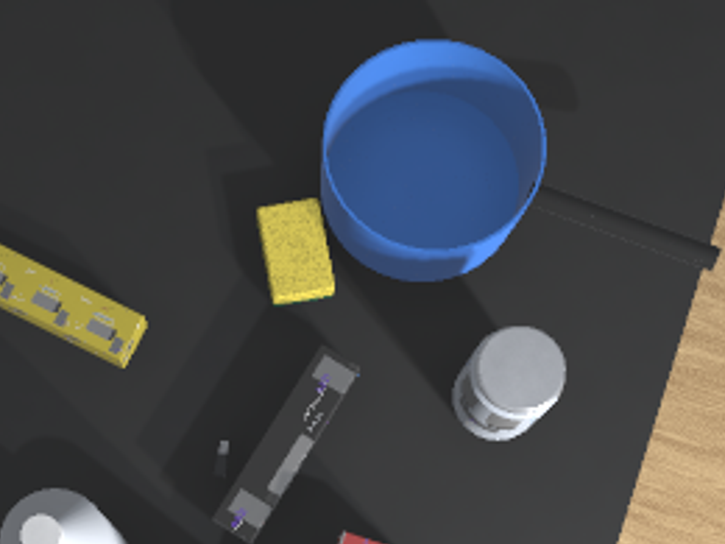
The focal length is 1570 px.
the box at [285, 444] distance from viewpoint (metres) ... 1.44
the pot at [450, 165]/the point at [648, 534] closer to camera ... pot at [450, 165]
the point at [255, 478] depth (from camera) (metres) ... 1.43
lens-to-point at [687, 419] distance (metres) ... 2.47
